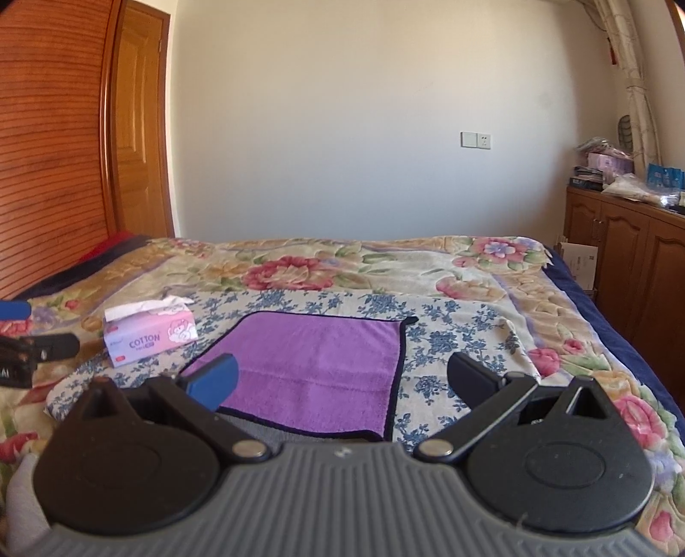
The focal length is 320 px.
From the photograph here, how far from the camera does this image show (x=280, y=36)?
1430 millimetres

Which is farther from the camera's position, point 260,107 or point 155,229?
point 155,229

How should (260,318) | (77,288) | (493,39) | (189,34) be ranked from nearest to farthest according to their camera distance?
(260,318) → (77,288) → (493,39) → (189,34)

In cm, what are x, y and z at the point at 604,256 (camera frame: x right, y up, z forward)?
(121.3, 11.4, 110.1)

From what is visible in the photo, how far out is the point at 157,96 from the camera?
1.55 meters

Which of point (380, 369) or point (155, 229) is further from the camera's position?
point (155, 229)

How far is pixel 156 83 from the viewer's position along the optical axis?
151.3 centimetres

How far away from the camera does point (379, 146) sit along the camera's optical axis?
1.60 metres

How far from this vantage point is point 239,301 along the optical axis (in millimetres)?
632

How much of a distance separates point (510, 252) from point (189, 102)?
2.02m

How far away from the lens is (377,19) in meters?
1.31

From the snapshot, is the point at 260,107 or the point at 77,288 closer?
the point at 77,288

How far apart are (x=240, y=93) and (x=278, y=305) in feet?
5.27

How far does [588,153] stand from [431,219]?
1025mm

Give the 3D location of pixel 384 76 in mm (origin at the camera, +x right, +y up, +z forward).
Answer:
(220, 1102, 1447)

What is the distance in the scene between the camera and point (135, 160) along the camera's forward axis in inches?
59.46

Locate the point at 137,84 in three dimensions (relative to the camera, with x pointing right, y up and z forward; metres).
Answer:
(-1.269, 1.208, 1.359)

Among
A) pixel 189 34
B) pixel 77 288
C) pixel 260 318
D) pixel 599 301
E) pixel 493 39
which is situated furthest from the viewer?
pixel 189 34

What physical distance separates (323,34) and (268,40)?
1.121 feet

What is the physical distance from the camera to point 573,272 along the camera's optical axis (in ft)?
4.22

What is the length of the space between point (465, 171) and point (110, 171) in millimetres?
1662

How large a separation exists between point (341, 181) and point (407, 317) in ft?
4.35

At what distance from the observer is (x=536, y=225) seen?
1.57 m
